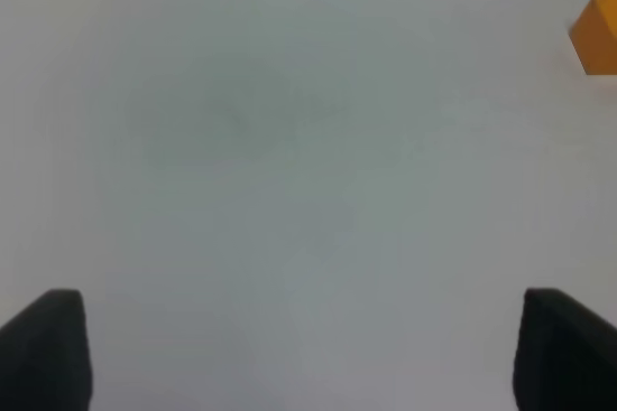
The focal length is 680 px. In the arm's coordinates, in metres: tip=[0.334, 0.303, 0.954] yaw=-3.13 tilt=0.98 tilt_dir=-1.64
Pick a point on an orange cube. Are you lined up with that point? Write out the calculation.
Orange cube: pixel (610, 34)
Going straight down, the gripper lands: below the image
Error right in the image ≈ 0.221 m
Error up in the image ≈ 0.249 m
Image right, in the arm's axes = (cos(yaw), sin(yaw)) = (cos(-3.13), sin(-3.13)) = (-1.000, -0.012)
Image up, in the arm's axes = (-sin(yaw), cos(yaw)) = (0.012, -1.000)
Move = error right · image right + error up · image up = 0.221 · (-1.000, -0.012) + 0.249 · (0.012, -1.000) = (-0.218, -0.252) m
Goal = tip + move = (0.334, 0.303) + (-0.218, -0.252) = (0.116, 0.051) m
Length of the move = √((-0.218)² + (-0.252)²) = 0.333 m
Lined up (within 0.02 m)? 0.333 ≥ 0.02, so no
